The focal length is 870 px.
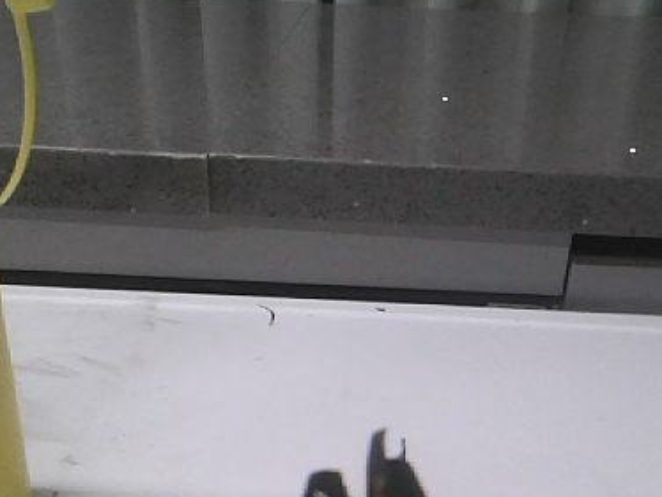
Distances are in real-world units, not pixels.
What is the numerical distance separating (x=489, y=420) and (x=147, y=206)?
0.807ft

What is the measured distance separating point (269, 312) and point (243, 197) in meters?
0.075

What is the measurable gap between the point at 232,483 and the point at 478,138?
0.292 metres

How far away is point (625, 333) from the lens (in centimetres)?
54.0

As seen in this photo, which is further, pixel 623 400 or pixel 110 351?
pixel 110 351

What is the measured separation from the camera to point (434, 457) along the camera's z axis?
1.388 ft

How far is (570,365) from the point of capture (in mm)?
504

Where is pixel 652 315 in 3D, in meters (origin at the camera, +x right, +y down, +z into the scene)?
(0.211, 0.044, 0.568)

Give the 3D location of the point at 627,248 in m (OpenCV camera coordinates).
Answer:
(0.190, 0.000, 0.556)

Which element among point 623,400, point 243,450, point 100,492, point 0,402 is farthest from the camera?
point 623,400

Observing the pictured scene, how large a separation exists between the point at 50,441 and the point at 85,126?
231mm

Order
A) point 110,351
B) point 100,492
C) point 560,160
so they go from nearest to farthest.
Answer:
point 100,492 < point 110,351 < point 560,160

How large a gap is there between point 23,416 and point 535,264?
1.051 feet

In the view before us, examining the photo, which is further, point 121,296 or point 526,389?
point 121,296

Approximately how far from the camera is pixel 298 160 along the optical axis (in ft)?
1.731

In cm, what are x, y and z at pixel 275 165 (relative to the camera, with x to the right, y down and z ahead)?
(-3.4, -5.0, 52.9)

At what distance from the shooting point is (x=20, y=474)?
1.148ft

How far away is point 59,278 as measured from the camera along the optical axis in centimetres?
58.3

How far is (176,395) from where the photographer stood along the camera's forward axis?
465mm

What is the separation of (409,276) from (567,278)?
103mm

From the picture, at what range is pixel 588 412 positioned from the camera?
1.512 ft

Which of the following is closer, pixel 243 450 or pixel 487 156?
pixel 243 450

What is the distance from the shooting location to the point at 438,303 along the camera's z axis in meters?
0.578
